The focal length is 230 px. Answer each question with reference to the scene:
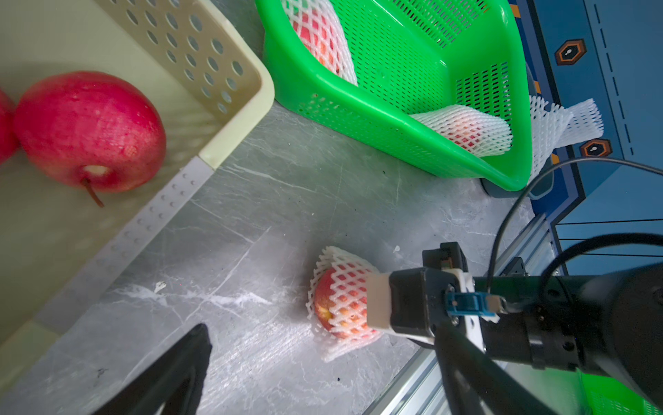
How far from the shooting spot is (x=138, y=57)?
172 millimetres

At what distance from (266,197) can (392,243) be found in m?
0.169

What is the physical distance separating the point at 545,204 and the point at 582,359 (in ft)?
1.943

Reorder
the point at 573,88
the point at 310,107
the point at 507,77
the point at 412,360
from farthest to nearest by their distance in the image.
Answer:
1. the point at 573,88
2. the point at 507,77
3. the point at 412,360
4. the point at 310,107

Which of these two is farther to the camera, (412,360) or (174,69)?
(412,360)

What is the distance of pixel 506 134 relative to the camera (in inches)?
12.14

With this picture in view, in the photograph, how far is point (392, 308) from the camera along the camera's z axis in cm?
12.5

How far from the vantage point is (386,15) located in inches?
13.00

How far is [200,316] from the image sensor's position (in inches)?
6.93

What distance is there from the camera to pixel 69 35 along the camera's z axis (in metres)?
0.153

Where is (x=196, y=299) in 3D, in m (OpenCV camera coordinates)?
(-0.097, 0.068, 0.176)

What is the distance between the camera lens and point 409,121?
176 mm

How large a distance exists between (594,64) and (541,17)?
0.141 meters

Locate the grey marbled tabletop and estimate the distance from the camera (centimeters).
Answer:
[251,215], 20.5 centimeters

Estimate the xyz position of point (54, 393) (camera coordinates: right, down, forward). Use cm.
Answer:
(-15.6, 10.3, 13.4)

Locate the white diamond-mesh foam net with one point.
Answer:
[344,284]

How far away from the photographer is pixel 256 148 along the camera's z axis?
0.702ft

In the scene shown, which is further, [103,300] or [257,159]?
[257,159]

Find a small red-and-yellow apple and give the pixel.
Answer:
(324, 307)

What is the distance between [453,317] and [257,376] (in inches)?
6.28
